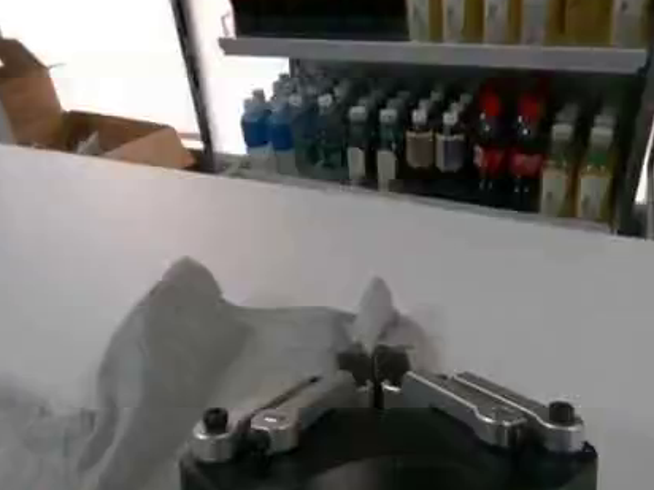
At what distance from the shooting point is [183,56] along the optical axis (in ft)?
6.830

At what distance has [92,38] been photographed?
7.735 feet

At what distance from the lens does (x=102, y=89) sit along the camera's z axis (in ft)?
8.253

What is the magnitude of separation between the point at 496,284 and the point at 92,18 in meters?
2.410

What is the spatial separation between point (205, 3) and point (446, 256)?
1.828 meters

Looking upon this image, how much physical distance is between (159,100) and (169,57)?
227mm

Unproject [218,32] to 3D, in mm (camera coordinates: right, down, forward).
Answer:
(-401, -789, 1987)

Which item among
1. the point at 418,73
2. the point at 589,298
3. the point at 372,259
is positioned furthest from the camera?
the point at 418,73

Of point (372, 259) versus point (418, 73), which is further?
point (418, 73)

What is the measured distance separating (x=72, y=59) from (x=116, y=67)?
27.5 cm

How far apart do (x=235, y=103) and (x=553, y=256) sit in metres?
1.888

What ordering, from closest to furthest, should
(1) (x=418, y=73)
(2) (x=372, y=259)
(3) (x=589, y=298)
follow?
(3) (x=589, y=298) < (2) (x=372, y=259) < (1) (x=418, y=73)

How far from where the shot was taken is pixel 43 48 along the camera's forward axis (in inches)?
100.47

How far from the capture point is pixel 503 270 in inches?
16.38

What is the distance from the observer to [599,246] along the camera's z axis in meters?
0.427

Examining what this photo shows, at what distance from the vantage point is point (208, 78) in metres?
2.132

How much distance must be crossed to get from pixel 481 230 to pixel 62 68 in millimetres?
2652

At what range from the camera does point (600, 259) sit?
0.413m

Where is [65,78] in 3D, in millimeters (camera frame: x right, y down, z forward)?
(-1250, -798, 2599)

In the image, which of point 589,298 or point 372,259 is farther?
point 372,259

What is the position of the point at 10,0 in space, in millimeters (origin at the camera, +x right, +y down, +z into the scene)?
(-1443, -1115, 2487)

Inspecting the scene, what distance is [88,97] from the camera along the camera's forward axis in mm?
2598
